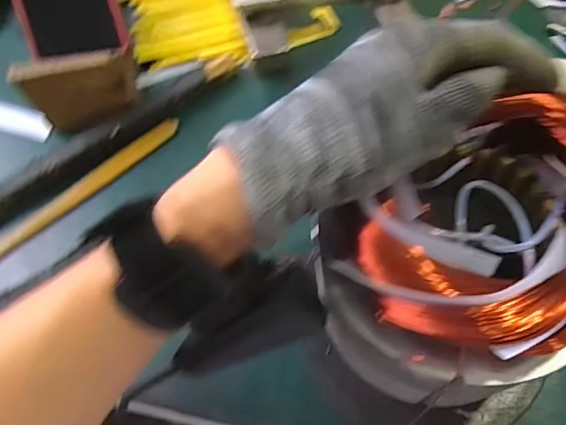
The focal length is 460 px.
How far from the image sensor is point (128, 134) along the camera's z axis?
44.8 cm

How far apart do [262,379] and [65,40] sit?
0.377 metres

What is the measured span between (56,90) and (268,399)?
307mm

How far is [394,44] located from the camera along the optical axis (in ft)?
0.582

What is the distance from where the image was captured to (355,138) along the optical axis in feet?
0.554

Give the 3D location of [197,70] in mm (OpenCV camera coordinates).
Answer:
(-79, -139, 475)

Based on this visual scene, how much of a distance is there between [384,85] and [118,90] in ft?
1.102

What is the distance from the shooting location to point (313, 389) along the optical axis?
329 millimetres

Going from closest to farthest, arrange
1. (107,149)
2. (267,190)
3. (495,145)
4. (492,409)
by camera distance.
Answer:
(267,190) → (495,145) → (492,409) → (107,149)

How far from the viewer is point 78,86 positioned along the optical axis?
42.6 cm

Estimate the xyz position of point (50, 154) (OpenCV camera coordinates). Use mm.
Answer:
(-194, -49, 435)

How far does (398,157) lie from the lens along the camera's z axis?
6.72 inches

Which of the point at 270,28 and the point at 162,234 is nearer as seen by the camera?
the point at 162,234

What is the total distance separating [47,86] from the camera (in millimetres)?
417

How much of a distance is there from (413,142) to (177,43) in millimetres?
404

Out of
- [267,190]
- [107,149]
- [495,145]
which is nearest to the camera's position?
[267,190]

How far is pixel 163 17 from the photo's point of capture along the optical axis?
52.7cm

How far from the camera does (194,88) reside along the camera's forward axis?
463 mm

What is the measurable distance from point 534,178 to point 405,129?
10.8 centimetres

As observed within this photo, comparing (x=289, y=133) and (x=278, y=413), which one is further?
(x=278, y=413)

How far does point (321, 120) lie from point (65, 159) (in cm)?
31.9

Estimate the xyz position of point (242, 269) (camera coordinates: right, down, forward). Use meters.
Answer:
(-0.015, 0.024, 0.197)

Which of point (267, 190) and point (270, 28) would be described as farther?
point (270, 28)
